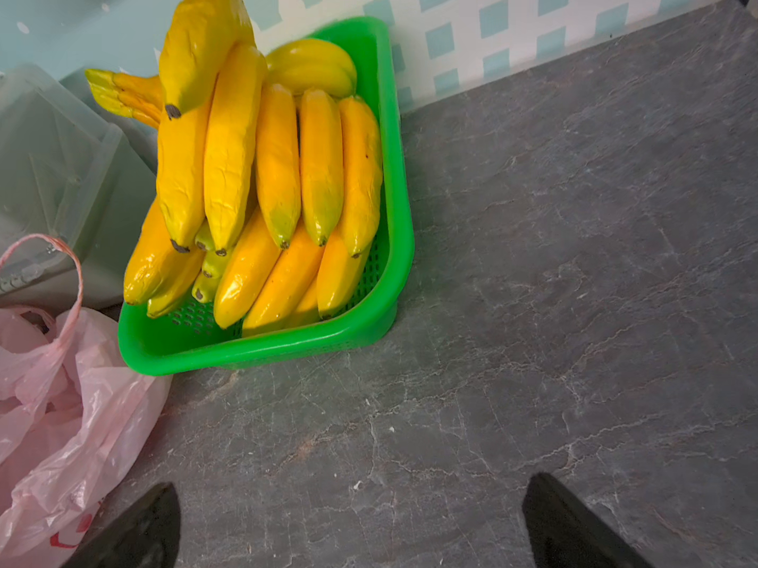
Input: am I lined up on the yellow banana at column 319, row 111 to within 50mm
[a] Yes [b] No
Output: [b]
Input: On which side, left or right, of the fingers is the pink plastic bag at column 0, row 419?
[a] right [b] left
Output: [b]
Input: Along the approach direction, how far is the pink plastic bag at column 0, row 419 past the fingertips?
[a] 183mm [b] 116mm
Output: [a]
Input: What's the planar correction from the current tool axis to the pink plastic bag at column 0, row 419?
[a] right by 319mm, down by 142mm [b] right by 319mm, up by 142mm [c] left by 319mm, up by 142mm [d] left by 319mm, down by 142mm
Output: [d]
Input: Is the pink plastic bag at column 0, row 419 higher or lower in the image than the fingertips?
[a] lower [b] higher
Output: [b]
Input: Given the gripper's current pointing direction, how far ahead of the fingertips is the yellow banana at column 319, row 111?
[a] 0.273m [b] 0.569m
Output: [a]
